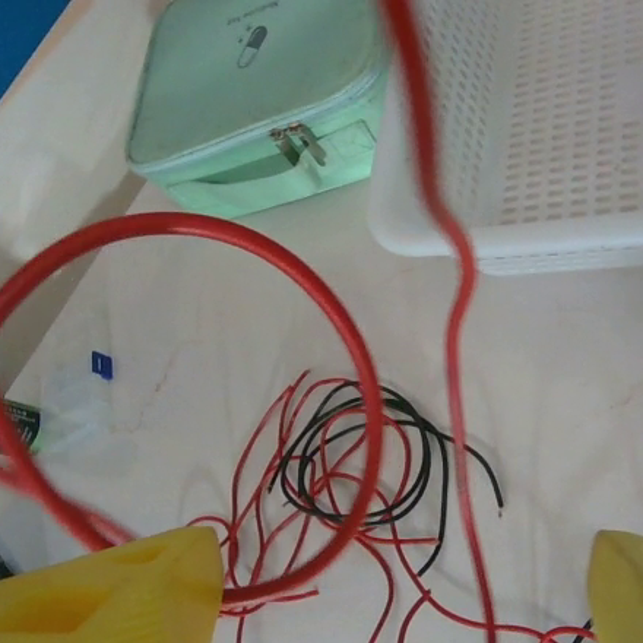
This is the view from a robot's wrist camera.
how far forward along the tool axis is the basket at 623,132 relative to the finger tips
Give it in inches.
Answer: 13.5 in
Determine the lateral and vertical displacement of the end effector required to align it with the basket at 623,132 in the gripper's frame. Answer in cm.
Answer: Right 14.7 cm, then up 3.1 cm
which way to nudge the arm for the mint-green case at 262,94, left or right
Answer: Left
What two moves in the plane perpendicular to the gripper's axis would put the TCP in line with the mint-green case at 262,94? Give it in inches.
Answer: Left 4.3 in, then up 2.0 in
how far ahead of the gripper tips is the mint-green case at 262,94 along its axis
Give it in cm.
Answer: 41.3 cm
